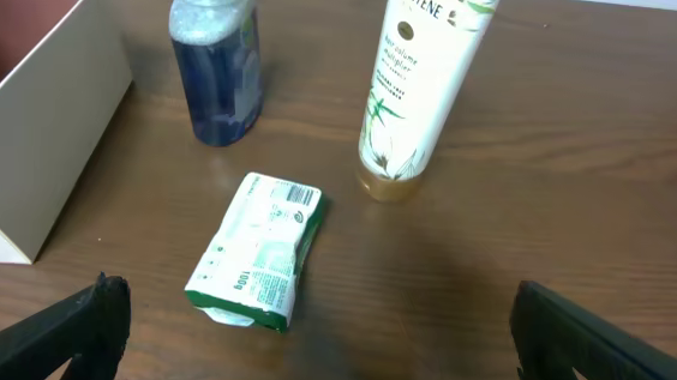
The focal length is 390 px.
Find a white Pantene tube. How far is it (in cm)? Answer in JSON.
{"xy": [430, 62], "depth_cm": 19.0}
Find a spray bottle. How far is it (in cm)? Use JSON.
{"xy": [216, 62], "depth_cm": 24.9}
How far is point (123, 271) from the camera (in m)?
0.23
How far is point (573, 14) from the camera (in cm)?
49.9
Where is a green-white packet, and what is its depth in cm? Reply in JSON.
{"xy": [258, 252], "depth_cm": 20.9}
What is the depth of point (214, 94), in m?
0.27
